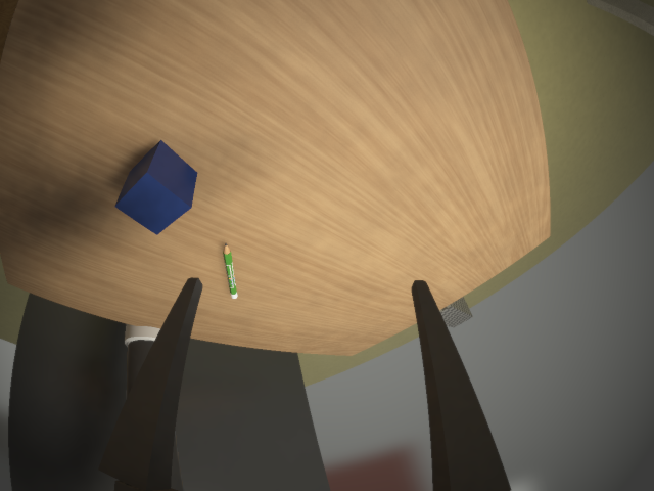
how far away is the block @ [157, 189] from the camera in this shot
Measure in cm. The block @ [157, 189] sits about 15.0 centimeters away.
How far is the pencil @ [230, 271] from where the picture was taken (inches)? Close to 11.2 inches.
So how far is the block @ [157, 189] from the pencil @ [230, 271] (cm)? 14.9 centimeters
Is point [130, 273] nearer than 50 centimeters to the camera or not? Yes
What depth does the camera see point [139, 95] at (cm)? Roughly 13.2 centimeters from the viewpoint.
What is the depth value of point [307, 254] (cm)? 30.7 centimeters from the camera.
